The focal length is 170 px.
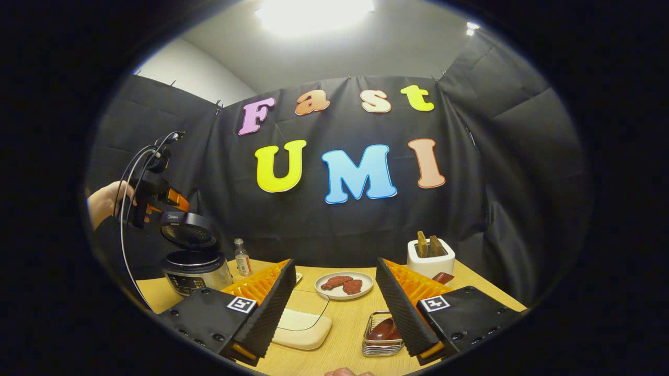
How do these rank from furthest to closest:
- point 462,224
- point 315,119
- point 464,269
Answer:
point 315,119 > point 462,224 > point 464,269

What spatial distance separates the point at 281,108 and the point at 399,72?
41.98 inches

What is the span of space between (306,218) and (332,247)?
211 millimetres

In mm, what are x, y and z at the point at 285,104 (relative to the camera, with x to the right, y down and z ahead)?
(-339, -660, 929)

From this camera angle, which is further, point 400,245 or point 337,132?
point 337,132

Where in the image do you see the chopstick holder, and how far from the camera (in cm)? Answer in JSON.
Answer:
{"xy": [431, 263], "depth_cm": 31.7}

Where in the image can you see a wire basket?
(373, 347)

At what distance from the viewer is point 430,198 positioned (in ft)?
2.50

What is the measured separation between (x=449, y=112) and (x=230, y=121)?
1552 millimetres

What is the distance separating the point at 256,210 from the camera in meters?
0.85

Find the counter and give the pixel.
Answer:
[342, 318]

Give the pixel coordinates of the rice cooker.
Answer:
[196, 269]

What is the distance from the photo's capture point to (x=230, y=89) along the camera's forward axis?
4.303ft

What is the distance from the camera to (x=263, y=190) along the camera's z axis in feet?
2.81

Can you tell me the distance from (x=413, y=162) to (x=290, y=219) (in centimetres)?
72.3

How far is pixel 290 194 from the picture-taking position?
841mm

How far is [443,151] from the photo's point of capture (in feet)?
2.60

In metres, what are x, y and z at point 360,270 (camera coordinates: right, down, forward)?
(0.102, 0.381, 0.633)

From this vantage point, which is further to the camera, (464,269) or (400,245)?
(400,245)

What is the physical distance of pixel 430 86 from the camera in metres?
0.87

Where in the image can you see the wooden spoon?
(384, 329)

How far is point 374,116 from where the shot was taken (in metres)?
0.87
